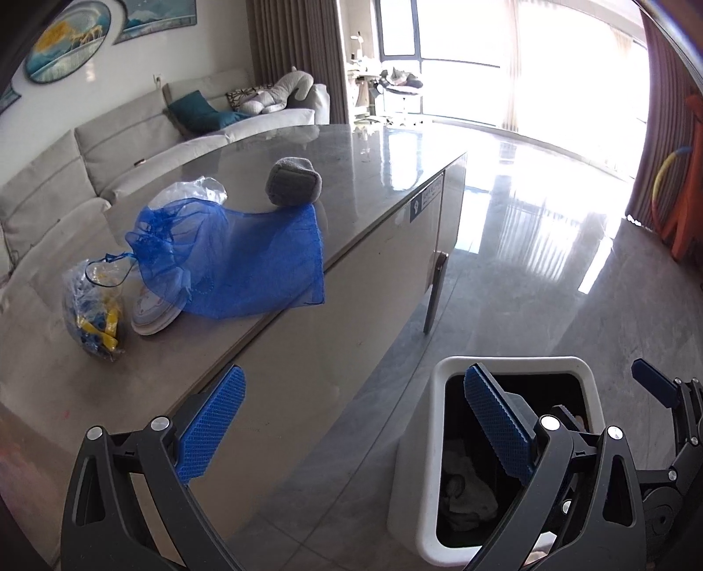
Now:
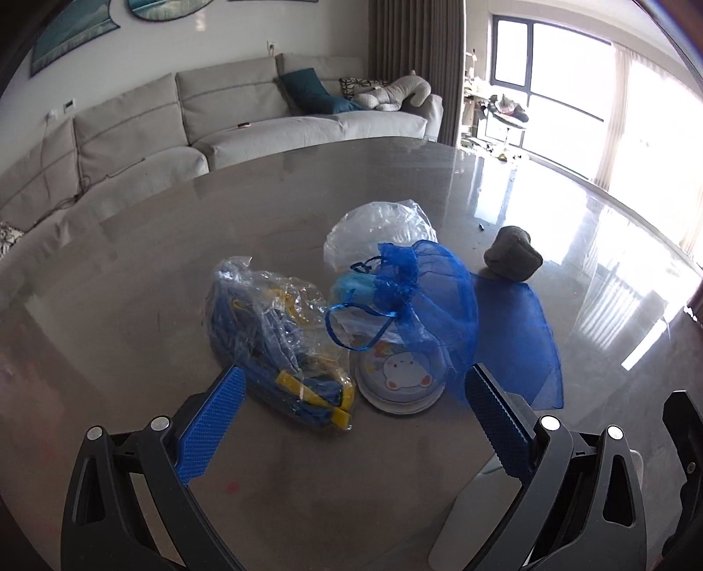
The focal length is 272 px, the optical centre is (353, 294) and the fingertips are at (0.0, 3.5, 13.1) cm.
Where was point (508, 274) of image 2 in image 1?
[287, 201]
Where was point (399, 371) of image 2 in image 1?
[148, 300]
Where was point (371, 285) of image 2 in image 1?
[131, 244]
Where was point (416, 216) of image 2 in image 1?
[194, 186]
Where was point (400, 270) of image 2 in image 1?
[149, 225]
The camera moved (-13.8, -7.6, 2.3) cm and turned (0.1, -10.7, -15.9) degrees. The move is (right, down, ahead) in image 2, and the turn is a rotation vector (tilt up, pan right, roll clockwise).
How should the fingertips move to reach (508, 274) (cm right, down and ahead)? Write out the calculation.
In image 1: (287, 201)
Lens distortion: too large to triangulate
Estimated depth ≈ 22.5 cm
Right of the camera ≈ 14.6 cm
Down from the camera ≈ -1.9 cm
Offset = (right, down, depth) - fingertips = (14.6, -1.9, 22.5) - (0.0, 3.5, 13.1) = (14.6, -5.4, 9.4) cm
Between the fingers? no
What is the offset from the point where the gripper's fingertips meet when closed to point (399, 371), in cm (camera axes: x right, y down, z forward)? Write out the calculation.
In image 1: (148, 300)
Lens distortion: too large to triangulate
Estimated depth ≈ 15.3 cm
Right of the camera ≈ 2.7 cm
Down from the camera ≈ 4.5 cm
Offset = (right, down, depth) - fingertips = (2.7, 4.5, 15.3) - (0.0, 3.5, 13.1) = (2.7, 1.0, 2.2) cm
Between the fingers? no
